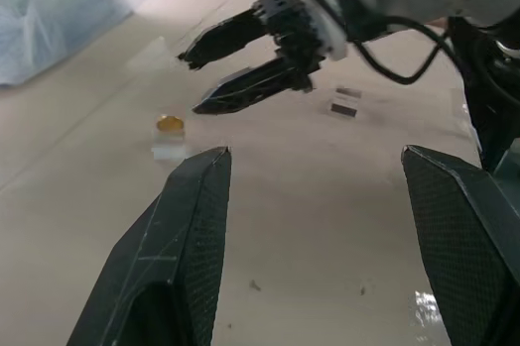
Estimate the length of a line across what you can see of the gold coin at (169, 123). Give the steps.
True size ≈ 2.2 cm
Edges: (157, 123), (183, 123)
Size in the image = 183 - 157 = 26 px
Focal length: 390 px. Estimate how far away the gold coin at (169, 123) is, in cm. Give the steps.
Depth = focal length * true size / size in the image = 390 * 2.2 / 26 = 33.0 cm
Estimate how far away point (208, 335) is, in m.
0.072
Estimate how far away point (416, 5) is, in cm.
27.9
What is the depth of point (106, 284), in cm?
6.0
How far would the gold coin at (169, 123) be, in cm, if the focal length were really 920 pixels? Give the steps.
Depth = focal length * true size / size in the image = 920 * 2.2 / 26 = 77.8 cm
